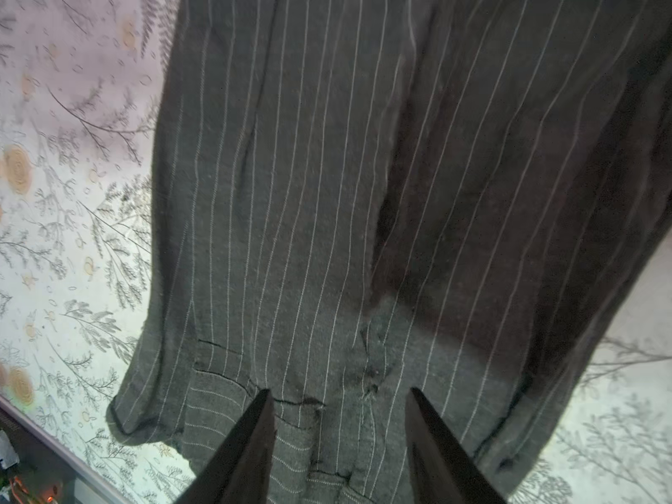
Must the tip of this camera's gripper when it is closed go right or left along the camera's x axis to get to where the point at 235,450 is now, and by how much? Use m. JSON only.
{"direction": "left", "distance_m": 0.024}

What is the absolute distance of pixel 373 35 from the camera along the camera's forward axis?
0.377ft

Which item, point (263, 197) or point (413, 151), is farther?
point (263, 197)

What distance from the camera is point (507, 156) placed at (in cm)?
11.2

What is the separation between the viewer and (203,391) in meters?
0.186

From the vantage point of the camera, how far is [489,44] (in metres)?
0.107

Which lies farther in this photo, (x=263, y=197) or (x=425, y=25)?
(x=263, y=197)

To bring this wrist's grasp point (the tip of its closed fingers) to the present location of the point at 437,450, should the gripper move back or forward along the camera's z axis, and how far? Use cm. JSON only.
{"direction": "back", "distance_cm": 2.8}

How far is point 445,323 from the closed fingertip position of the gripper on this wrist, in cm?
6.3

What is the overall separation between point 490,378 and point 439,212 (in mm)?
73

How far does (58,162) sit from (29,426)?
261mm

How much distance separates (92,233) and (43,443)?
8.93 inches

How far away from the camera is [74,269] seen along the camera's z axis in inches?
9.28

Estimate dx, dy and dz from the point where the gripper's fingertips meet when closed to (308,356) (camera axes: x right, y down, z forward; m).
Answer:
(-0.015, 0.004, 0.057)

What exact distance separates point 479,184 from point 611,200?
0.156ft

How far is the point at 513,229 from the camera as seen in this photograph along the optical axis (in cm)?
11.6

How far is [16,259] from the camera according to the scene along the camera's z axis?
26.3cm

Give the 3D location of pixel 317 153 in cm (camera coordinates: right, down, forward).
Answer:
(-0.9, -4.4, 13.3)

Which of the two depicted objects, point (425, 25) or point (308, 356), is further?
point (308, 356)

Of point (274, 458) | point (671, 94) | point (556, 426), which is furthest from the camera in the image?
point (274, 458)

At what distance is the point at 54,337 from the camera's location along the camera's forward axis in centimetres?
25.9

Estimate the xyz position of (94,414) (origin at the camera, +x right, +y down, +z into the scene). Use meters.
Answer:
(-0.214, 0.135, 0.256)

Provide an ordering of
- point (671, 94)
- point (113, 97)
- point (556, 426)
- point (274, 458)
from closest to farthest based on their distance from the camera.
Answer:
1. point (671, 94)
2. point (556, 426)
3. point (274, 458)
4. point (113, 97)

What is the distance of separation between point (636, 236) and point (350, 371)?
0.132m

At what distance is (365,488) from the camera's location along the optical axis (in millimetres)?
167

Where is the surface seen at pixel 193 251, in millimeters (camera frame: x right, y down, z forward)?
(-83, 0, 166)

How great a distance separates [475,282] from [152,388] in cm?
20.4
